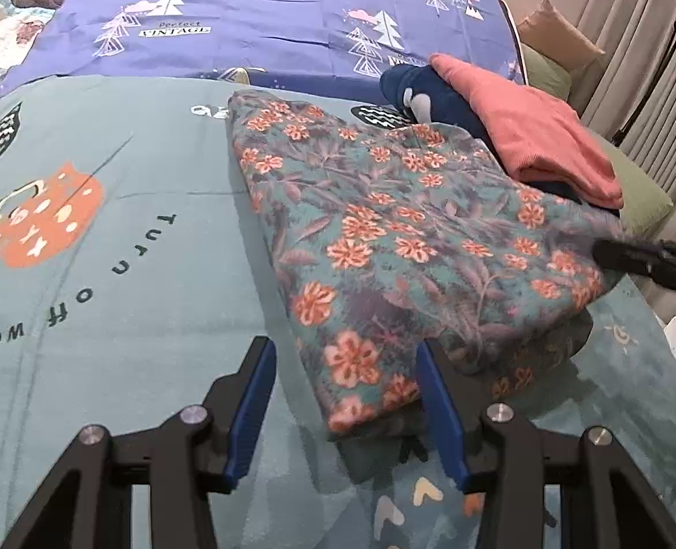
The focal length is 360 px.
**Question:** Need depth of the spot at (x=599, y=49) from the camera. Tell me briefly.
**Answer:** Looks like 98.2 centimeters.

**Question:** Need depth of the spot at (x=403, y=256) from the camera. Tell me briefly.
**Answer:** Looks like 15.4 centimeters.

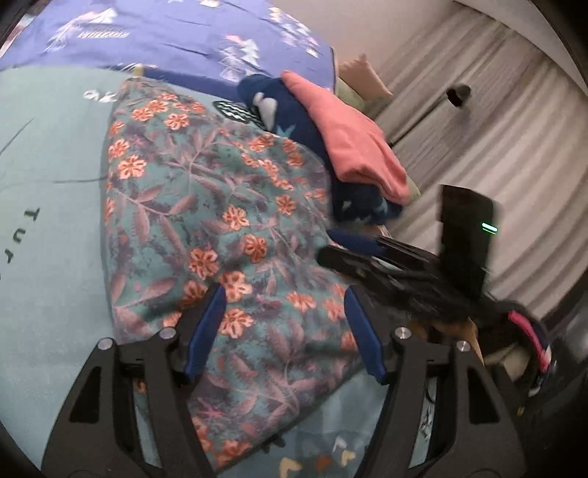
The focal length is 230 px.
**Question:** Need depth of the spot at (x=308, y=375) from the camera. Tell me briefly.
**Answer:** Looks like 10.6 centimeters.

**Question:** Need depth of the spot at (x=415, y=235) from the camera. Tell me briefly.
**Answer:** Looks like 123.3 centimeters.

